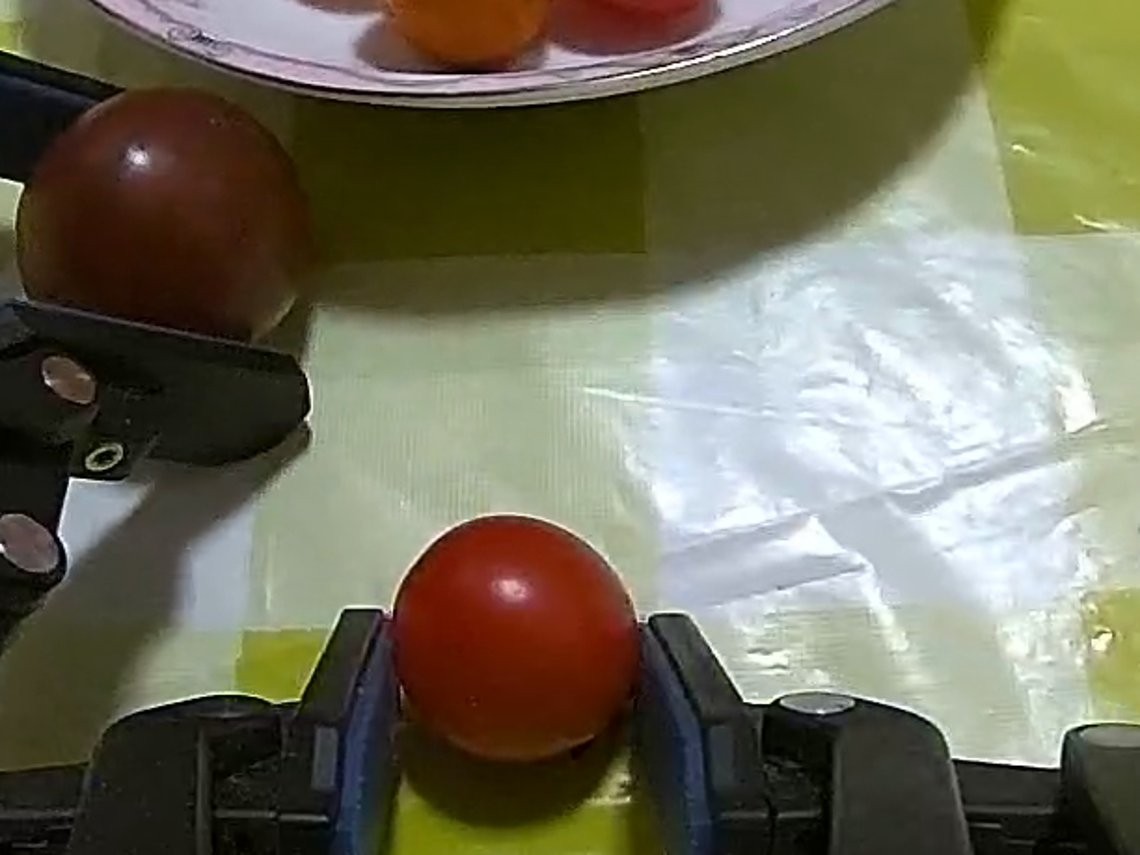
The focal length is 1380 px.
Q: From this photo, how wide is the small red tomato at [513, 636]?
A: Approx. 2.6 cm
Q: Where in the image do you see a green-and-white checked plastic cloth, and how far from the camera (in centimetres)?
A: [1081, 306], 19.1 cm
